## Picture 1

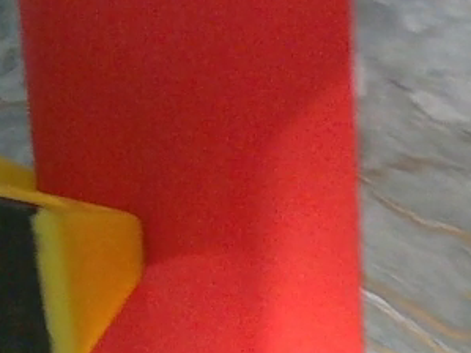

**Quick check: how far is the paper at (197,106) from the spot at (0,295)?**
roughly 6.1 centimetres

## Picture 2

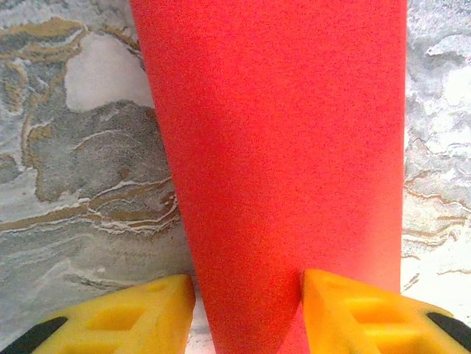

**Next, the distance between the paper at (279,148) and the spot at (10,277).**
About 7.9 centimetres apart.

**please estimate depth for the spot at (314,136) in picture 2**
That's 9.0 centimetres.

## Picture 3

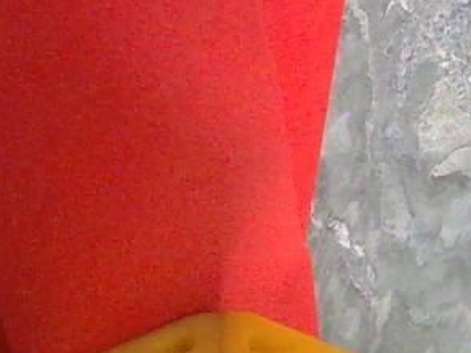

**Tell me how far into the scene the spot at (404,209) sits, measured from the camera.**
It's 14.0 centimetres away.

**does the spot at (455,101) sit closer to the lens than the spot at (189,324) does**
No

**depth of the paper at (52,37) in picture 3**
Close to 6.3 centimetres.

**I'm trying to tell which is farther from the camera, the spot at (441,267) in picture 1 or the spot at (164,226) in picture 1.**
It's the spot at (164,226) in picture 1.

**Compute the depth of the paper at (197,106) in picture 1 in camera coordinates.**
15.1 centimetres, roughly.

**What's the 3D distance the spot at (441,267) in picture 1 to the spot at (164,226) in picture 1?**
About 7.3 centimetres, straight-line.

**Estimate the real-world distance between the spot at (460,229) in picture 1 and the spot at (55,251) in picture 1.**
Straight line: 7.7 centimetres.

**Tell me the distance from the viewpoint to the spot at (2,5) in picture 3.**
Roughly 5.9 centimetres from the viewpoint.

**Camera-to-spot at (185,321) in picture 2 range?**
Looks like 8.9 centimetres.

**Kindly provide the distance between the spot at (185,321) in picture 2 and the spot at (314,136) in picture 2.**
Looks like 7.0 centimetres.

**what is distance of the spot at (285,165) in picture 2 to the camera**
8.8 centimetres.

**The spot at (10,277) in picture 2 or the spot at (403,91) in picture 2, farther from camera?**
The spot at (403,91) in picture 2, it's more distant.

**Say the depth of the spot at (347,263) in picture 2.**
10.9 centimetres from the camera.

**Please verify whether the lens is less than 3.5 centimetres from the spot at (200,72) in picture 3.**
No

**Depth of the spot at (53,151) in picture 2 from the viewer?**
The camera is 6.9 centimetres from the spot at (53,151) in picture 2.

